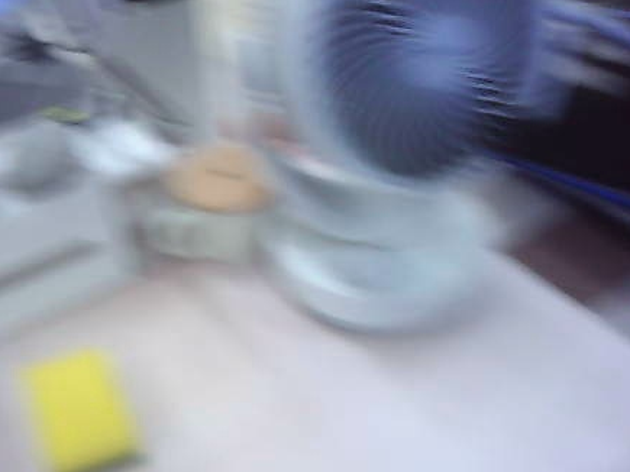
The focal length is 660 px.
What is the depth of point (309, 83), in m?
0.43
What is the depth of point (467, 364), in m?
0.57
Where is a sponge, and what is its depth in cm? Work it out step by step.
Location: (83, 416)
Endpoints: (38, 427), (123, 398)
Apparent span = √((123 − 38)² + (427 − 398)²) = 90 px
Physical span ≈ 6.6 cm
Distance from the camera = focal length × physical span ÷ apparent span = 660 × 6.6 ÷ 90 = 48.4 cm
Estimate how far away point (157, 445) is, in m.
0.52
